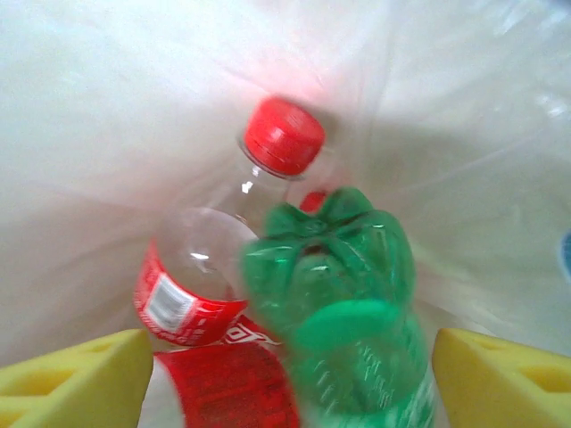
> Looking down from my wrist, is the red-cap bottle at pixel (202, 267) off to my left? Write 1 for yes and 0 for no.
1
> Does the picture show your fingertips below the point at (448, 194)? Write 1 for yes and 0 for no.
1.
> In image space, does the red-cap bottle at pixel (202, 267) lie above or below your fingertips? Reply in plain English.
In the photo, the red-cap bottle at pixel (202, 267) is above the fingertips.
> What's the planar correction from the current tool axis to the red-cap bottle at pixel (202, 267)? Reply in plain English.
You'd move 4.3 cm to the left and 2.5 cm down.
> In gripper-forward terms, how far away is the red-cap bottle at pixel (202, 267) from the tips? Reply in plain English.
Looks like 7.3 cm.
